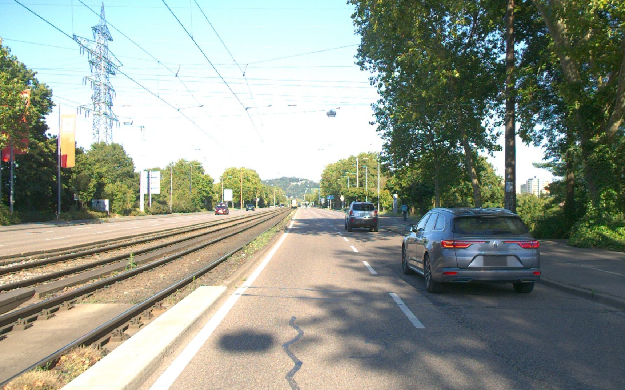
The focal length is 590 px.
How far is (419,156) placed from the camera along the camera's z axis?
4622cm

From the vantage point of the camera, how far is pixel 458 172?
43401mm

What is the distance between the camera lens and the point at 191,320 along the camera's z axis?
6996 millimetres

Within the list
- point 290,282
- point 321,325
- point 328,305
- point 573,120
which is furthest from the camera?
point 573,120

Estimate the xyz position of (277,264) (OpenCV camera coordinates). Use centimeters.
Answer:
(-90, 173, 1526)

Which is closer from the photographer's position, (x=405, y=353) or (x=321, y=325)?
(x=405, y=353)

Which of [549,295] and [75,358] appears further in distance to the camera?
[549,295]

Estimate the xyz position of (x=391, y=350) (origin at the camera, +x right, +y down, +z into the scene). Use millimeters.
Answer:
(839, 1588, 6241)

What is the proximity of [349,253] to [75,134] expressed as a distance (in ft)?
134

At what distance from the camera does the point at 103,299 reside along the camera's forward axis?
1044 cm

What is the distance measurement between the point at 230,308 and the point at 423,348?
10.6ft

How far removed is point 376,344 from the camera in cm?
645

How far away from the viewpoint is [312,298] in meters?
9.63

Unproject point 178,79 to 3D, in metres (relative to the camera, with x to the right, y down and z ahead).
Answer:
(-6.01, -4.94, 26.57)

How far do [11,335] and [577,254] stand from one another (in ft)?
45.7

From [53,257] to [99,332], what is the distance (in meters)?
11.1

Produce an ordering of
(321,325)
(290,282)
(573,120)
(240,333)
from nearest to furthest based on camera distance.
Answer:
(240,333), (321,325), (290,282), (573,120)

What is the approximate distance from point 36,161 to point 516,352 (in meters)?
54.9

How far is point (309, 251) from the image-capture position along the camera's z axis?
65.9 feet

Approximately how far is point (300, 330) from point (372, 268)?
7649 mm

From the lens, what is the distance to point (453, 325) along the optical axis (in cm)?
747

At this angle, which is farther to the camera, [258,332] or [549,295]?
[549,295]

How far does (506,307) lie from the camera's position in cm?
879
